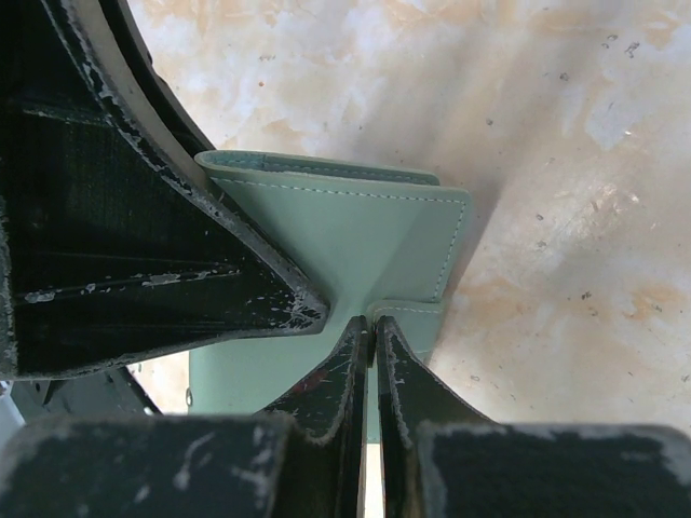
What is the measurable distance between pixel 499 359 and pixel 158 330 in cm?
10.8

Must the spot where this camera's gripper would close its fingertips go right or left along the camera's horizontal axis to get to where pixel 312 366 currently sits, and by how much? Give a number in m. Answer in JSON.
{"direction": "left", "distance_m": 0.020}

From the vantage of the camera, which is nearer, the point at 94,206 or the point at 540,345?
the point at 94,206

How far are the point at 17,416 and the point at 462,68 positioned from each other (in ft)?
1.327

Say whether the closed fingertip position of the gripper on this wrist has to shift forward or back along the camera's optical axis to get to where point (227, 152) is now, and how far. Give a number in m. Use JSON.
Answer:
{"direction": "back", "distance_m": 0.022}

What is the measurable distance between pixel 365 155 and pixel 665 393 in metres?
0.129

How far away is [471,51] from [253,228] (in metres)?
0.096

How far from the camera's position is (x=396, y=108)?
17.2 centimetres

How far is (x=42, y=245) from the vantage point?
10.4 centimetres

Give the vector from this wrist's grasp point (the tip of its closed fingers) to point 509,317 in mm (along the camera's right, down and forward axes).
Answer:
(46, -2, 5)

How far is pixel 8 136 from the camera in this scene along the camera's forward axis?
0.276ft

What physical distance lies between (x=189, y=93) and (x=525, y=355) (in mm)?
198

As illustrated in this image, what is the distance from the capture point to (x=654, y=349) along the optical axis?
0.129 metres

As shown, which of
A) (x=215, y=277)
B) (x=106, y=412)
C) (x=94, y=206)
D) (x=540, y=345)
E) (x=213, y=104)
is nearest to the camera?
(x=94, y=206)

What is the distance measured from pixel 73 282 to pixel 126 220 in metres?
0.017

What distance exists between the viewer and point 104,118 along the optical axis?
0.089 metres

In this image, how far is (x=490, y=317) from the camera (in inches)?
6.20

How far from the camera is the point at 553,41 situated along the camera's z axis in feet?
0.454

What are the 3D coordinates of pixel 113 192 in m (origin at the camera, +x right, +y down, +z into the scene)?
(-0.049, -0.014, 0.103)

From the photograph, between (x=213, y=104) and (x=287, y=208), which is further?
(x=213, y=104)

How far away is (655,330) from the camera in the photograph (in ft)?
0.421

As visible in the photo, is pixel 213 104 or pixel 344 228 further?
pixel 213 104

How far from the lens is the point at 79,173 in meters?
0.098

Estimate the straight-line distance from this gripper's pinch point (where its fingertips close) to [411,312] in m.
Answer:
0.014

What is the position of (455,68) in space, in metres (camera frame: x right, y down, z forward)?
(0.038, -0.065, 0.158)

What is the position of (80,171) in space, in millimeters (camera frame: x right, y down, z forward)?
(-53, -18, 98)

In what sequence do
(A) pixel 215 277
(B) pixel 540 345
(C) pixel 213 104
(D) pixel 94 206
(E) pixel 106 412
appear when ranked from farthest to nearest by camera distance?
(E) pixel 106 412
(C) pixel 213 104
(B) pixel 540 345
(A) pixel 215 277
(D) pixel 94 206
